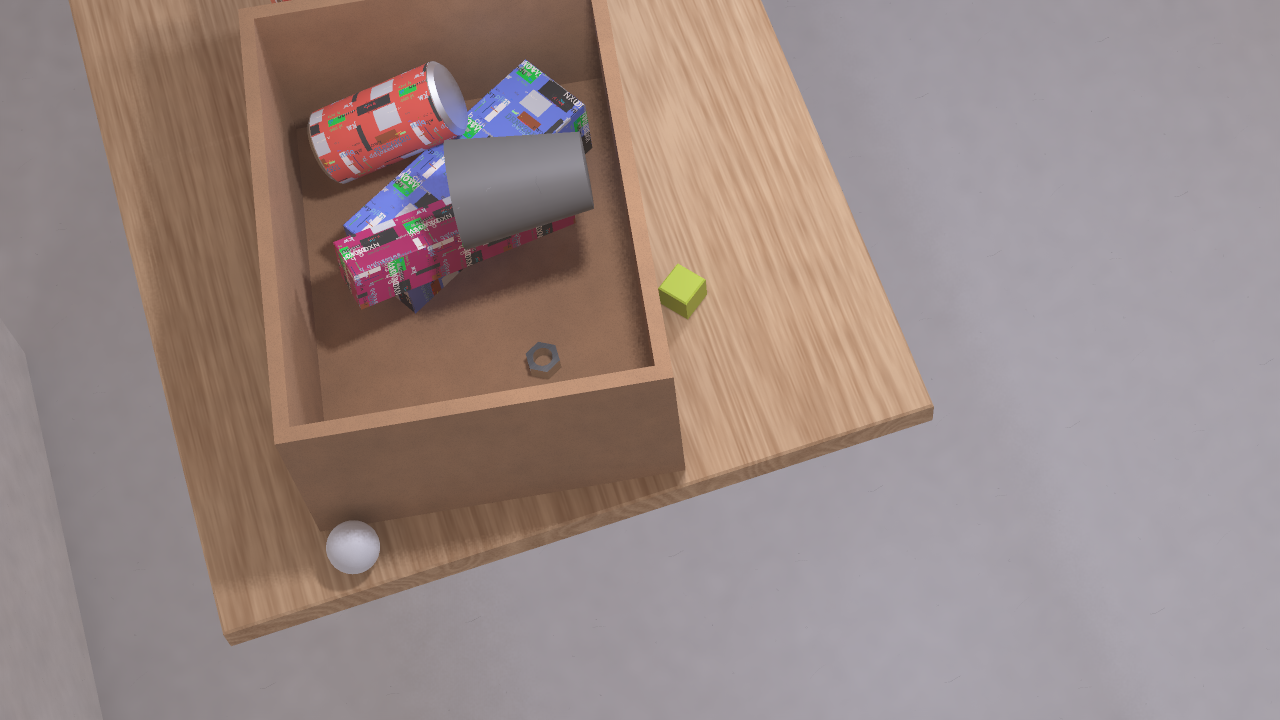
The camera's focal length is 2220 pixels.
Question: What depth would a depth sensor at the camera report for the ball seen at (353, 547)? I need it in meters. Tell me briefly.
Answer: Maybe 1.75 meters.

Question: Which is further into the scene, point (994, 180) or the cup seen at (515, 183)? Tell me briefly.
Answer: Point (994, 180), by depth.

Question: Estimate depth: point (465, 383). I need it in meters. Tell me briefly.
Answer: It's about 1.85 meters away.

Question: Which one is closer to the lens, point (667, 516) or the can seen at (387, 122), in this image? Tell me briefly.
Answer: The can seen at (387, 122) sits closer.

Question: I'd like the distance from the camera to the cube seen at (682, 291). I need it in meters. Tell me briefly.
Answer: About 1.84 meters from the camera.

Question: Point (471, 420) — depth? I need it in meters. Tell me briefly.
Answer: The camera is 1.66 meters from point (471, 420).

Question: Let me know the depth of point (299, 474). I need it in meters. Tell me briefly.
Answer: Close to 1.70 meters.

